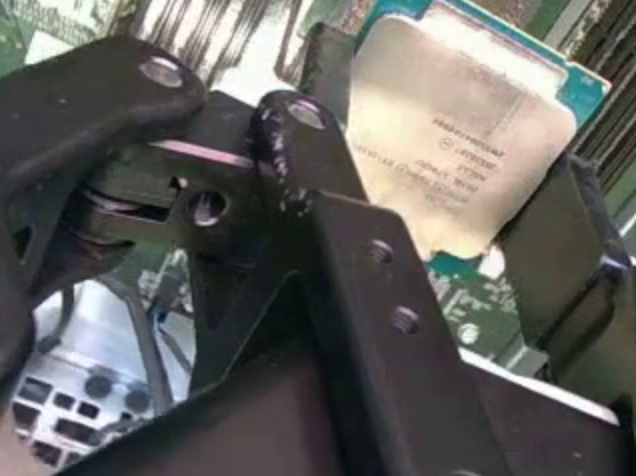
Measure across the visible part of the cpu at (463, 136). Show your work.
Real size ≈ 4.1 cm
Endpoints: (351, 68), (539, 183)
Size in the image = √((539 - 351)² + (183 - 68)²) = 220 px
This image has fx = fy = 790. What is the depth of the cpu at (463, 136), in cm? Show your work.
Depth = focal length × real size / size in the image = 790 × 4.1 / 220 = 14.7 cm
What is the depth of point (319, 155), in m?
0.103
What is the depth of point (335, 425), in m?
0.071
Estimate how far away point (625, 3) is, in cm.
23.4
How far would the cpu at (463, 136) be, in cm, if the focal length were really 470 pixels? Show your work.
Depth = focal length × real size / size in the image = 470 × 4.1 / 220 = 8.8 cm
